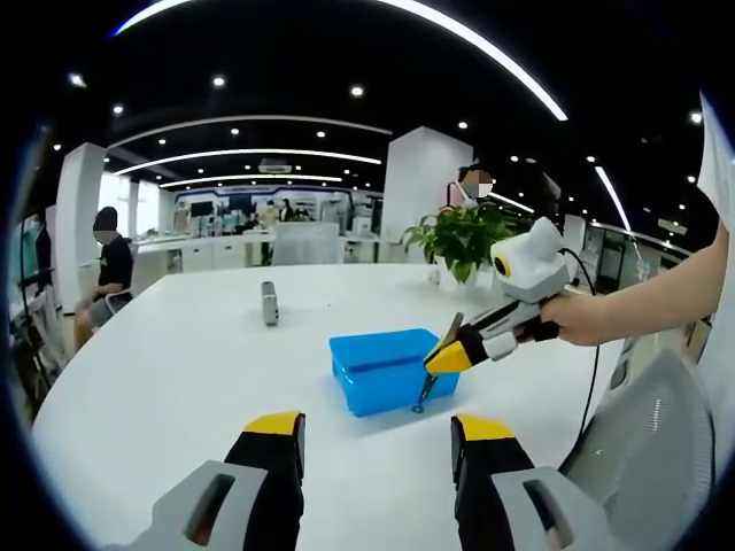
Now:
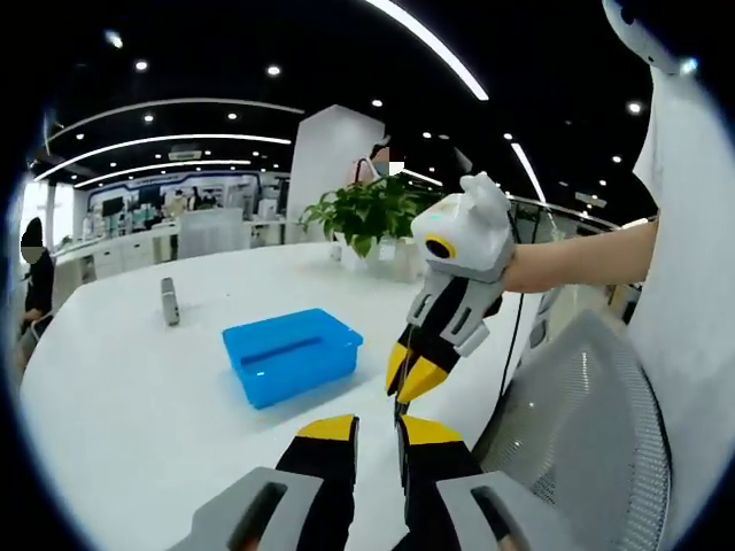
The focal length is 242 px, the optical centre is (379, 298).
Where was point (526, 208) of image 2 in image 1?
[612, 236]
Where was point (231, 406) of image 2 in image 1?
[330, 411]
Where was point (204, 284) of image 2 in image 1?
[303, 292]
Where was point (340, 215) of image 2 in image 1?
[441, 239]
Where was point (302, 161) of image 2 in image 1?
[394, 181]
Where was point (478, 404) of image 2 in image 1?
[562, 434]
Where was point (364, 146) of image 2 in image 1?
[453, 168]
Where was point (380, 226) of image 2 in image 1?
[479, 253]
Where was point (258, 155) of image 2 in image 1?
[349, 173]
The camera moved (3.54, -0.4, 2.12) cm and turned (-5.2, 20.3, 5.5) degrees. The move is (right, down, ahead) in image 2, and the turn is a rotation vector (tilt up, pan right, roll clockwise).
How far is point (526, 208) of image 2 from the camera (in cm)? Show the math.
Same point in image 1: (612, 236)
Lens distortion: too large to triangulate
Depth ≈ 448.0 cm
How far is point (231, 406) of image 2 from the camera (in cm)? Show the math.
Same point in image 1: (330, 411)
Lens distortion: too large to triangulate
Depth ≈ 22.9 cm
